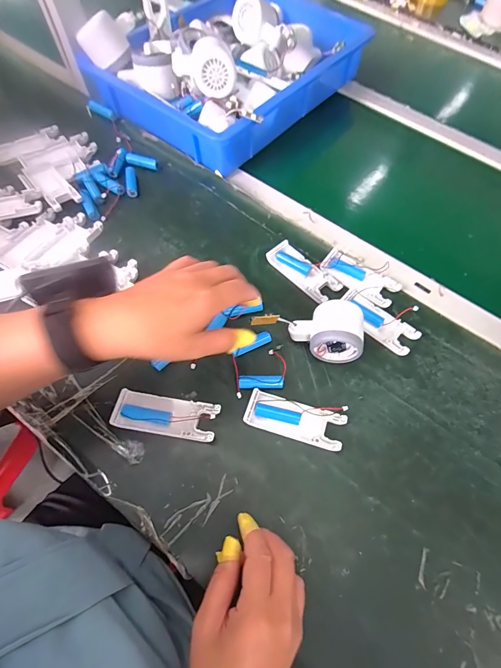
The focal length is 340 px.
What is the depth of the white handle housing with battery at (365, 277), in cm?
45.6
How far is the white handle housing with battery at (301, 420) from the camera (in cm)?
37.0
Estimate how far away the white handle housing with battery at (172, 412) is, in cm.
35.9
